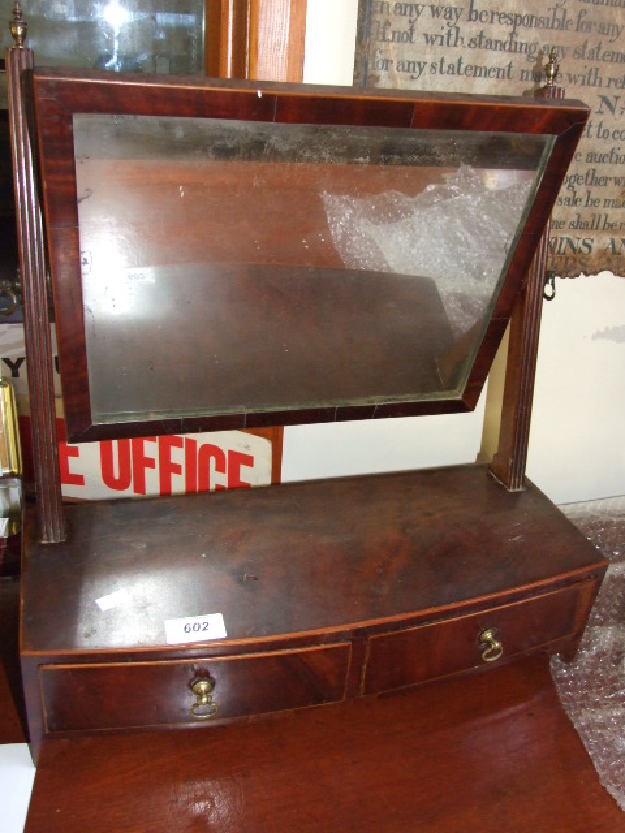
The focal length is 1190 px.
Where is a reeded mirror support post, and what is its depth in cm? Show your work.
Pixel: (34, 292)
Endpoints: (14, 7), (54, 542)
Size in the image = √((54 - 14)² + (542 - 7)²) = 536 px
True size ≈ 47.2 cm
Depth = focal length · true size / size in the image = 1190 · 47.2 / 536 = 104.8 cm
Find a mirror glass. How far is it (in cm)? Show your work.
Pixel: (289, 259)
Endpoints: (82, 279), (516, 240)
Size in the image = √((516 - 82)² + (279 - 240)²) = 436 px
True size ≈ 39.7 cm
Depth = focal length · true size / size in the image = 1190 · 39.7 / 436 = 108.4 cm
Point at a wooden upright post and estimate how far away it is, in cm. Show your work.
Pixel: (525, 349)
Endpoints: (509, 490), (552, 52)
Size in the image = √((552 - 509)² + (490 - 52)²) = 440 px
True size ≈ 45.6 cm
Depth = focal length · true size / size in the image = 1190 · 45.6 / 440 = 123.3 cm
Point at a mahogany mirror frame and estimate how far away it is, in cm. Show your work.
Pixel: (291, 112)
Endpoints: (48, 233), (564, 171)
Size in the image = √((564 - 48)² + (233 - 171)²) = 520 px
True size ≈ 43.5 cm
Depth = focal length · true size / size in the image = 1190 · 43.5 / 520 = 99.5 cm
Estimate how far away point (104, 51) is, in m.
1.192
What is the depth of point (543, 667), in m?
1.209
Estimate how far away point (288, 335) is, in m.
1.135
